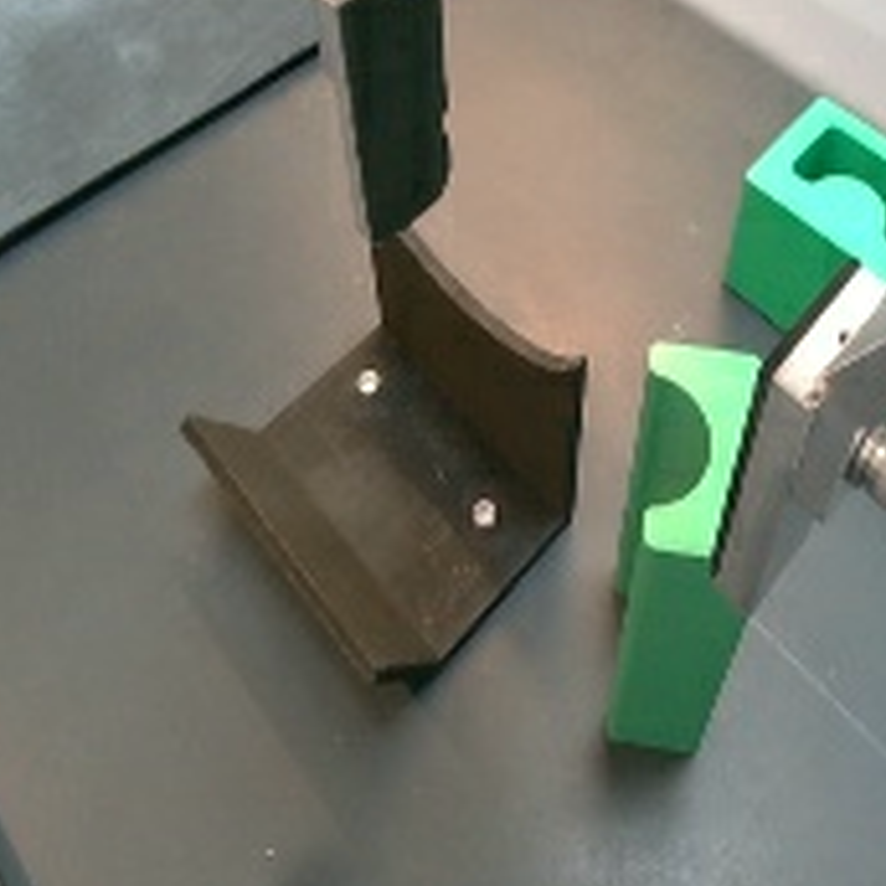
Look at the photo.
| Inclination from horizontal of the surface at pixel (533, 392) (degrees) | 89 |
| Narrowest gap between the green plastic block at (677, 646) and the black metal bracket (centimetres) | 2.6 |
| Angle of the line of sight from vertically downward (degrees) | 40 |
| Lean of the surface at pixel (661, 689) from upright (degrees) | 1 |
